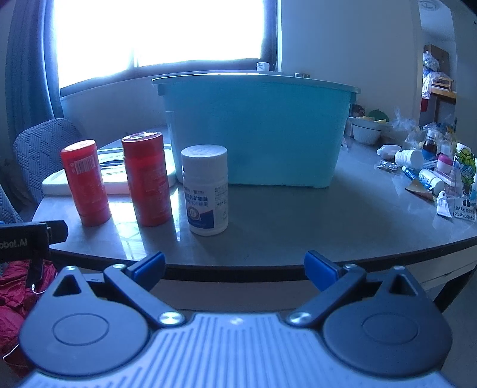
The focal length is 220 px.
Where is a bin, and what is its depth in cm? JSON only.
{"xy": [256, 128], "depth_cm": 29.6}
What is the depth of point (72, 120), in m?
0.889
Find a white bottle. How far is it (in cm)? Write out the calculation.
Pixel: (206, 189)
Edge pixels: (184, 191), (228, 189)
Span in the image = √((228 - 184)² + (191 - 189)²) = 44 px
Physical span ≈ 4.6 cm
Depth = focal length · physical span / span in the image = 220 · 4.6 / 44 = 23.0 cm
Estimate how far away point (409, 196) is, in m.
0.334
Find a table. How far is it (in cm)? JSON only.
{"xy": [298, 227], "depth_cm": 25.8}
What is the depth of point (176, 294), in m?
0.204
